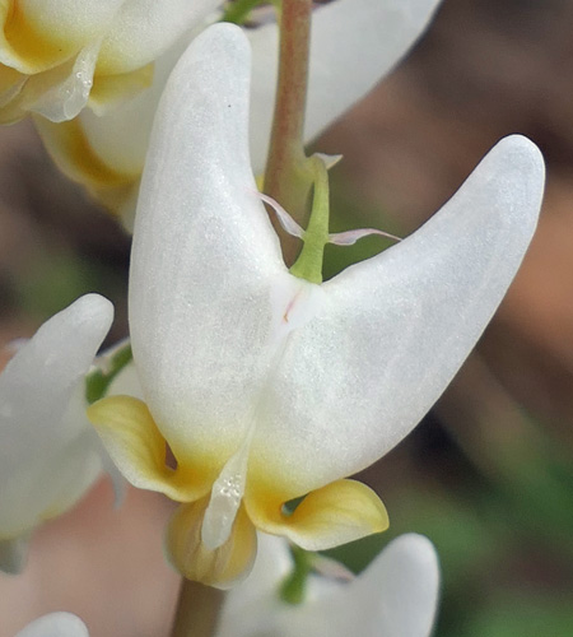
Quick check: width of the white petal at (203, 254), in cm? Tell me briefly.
About 0.5 cm.
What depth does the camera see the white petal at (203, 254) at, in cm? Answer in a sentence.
The camera is 5.8 cm from the white petal at (203, 254).
